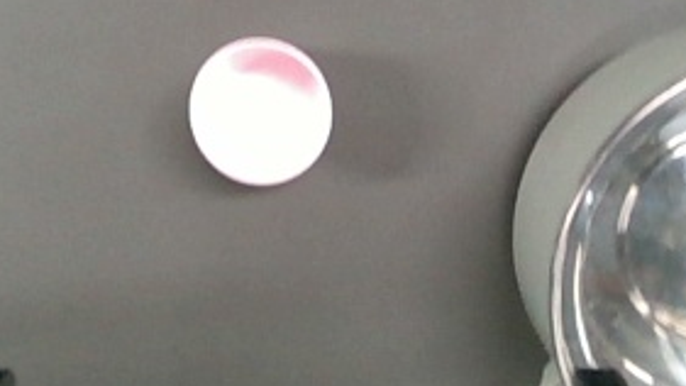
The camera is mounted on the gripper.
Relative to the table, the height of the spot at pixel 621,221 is 4 cm.
